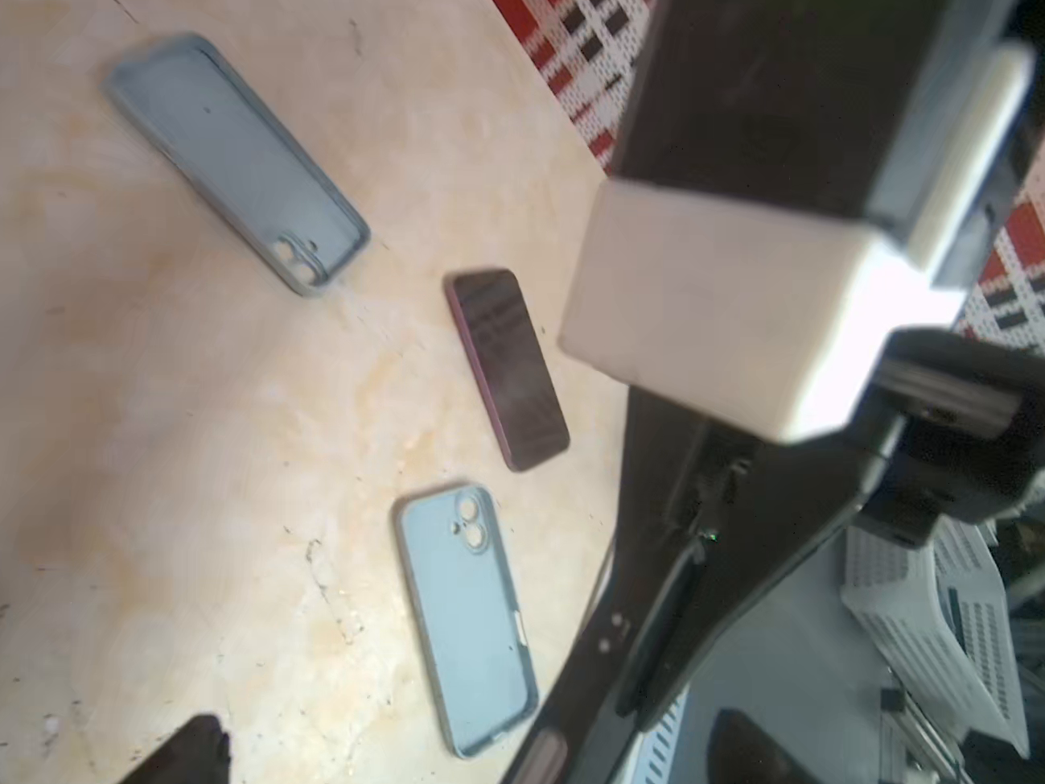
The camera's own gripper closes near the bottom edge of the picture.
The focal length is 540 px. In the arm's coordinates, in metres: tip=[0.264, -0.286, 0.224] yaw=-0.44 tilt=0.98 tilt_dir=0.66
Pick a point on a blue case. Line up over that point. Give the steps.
Blue case: pixel (459, 574)
Going straight down, the gripper lands at: (212, 697)
Offset right in the picture ≈ 0.141 m
Offset up in the picture ≈ 0.064 m
Picture right, in the arm's axes = (cos(yaw), sin(yaw)) = (cos(-0.44), sin(-0.44)) = (0.905, -0.426)
Picture up, in the arm's axes = (-sin(yaw), cos(yaw)) = (0.426, 0.905)
Move = offset right × picture right + offset up × picture up = 0.141 × (0.905, -0.426) + 0.064 × (0.426, 0.905) = (0.155, -0.002) m
Goal = tip + move = (0.264, -0.286) + (0.155, -0.002) = (0.419, -0.288) m
Distance to move = √(0.155² + (-0.002)²) = 0.155 m
Lined up to begin with (within 0.02 m)? 0.155 ≥ 0.02, so no
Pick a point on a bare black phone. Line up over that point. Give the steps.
Bare black phone: pixel (491, 315)
Going straight down, the gripper lands at: (212, 697)
Offset right in the picture ≈ 0.162 m
Offset up in the picture ≈ 0.248 m
Picture right, in the arm's axes = (cos(yaw), sin(yaw)) = (cos(-0.44), sin(-0.44)) = (0.905, -0.426)
Picture up, in the arm's axes = (-sin(yaw), cos(yaw)) = (0.426, 0.905)
Move = offset right × picture right + offset up × picture up = 0.162 × (0.905, -0.426) + 0.248 × (0.426, 0.905) = (0.252, 0.155) m
Goal = tip + move = (0.264, -0.286) + (0.252, 0.155) = (0.516, -0.131) m
Distance to move = √(0.252² + 0.155²) = 0.296 m
Lined up to begin with (within 0.02 m)? 0.296 ≥ 0.02, so no
